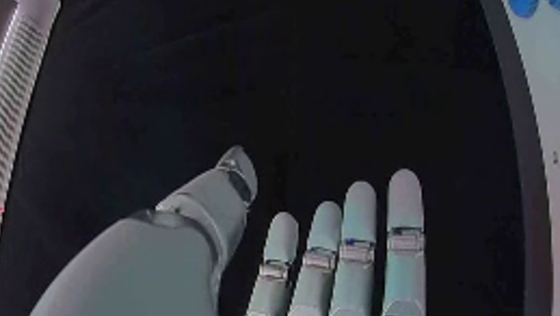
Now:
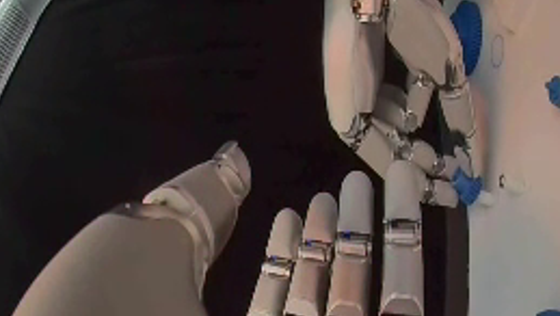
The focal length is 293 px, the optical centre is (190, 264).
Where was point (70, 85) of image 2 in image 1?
[94, 87]
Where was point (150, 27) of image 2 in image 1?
[166, 10]
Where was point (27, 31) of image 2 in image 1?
[41, 43]
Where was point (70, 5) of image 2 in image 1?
[80, 7]
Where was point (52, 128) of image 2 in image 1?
[83, 134]
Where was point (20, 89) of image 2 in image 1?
[44, 102]
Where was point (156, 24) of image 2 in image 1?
[172, 7]
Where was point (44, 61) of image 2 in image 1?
[64, 69]
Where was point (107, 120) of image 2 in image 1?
[137, 115]
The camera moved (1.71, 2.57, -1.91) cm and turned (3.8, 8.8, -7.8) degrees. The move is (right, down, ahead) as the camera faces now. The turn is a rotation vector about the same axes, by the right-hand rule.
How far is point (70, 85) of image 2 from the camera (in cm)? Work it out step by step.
Match in image 1: (94, 87)
Lens distortion: too large to triangulate
Depth by eye ~ 96.6 cm
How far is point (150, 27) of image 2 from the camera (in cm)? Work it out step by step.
Match in image 1: (166, 10)
Lens distortion: too large to triangulate
Depth by eye ~ 88.6 cm
